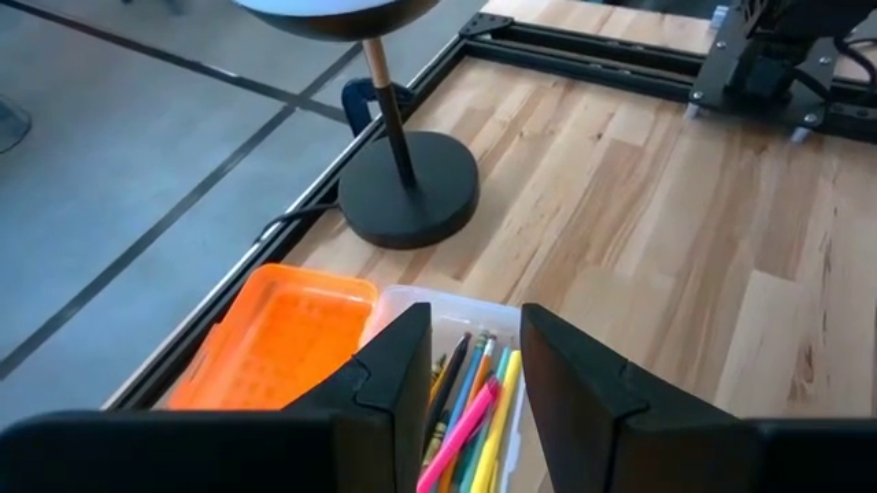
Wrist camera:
> wrist view, how much up or down to line the jaws with the pink marker (cm)?
16.7 down
> Is the pink marker located at the right of the gripper, in this picture?
yes
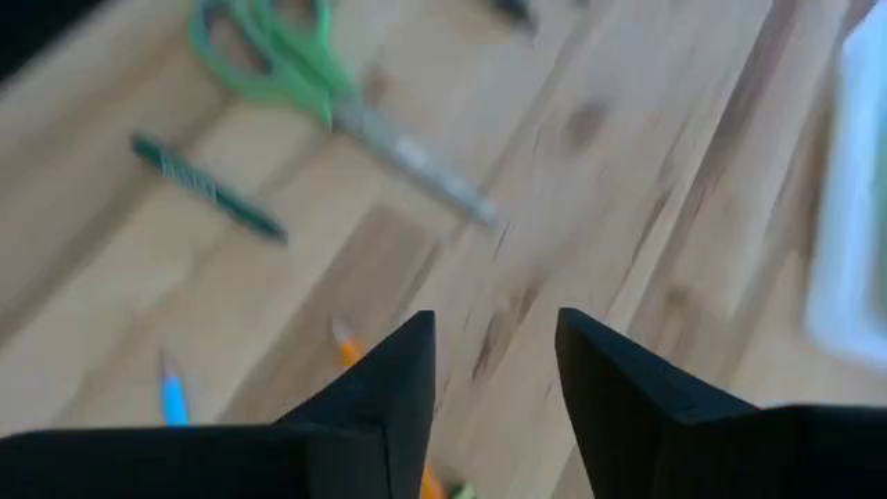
> wrist view, how much up or down to line the jaws with the green-handled scissors (cm)?
5.8 up
> Is the green-handled scissors located at the right of the gripper, in this picture?
no
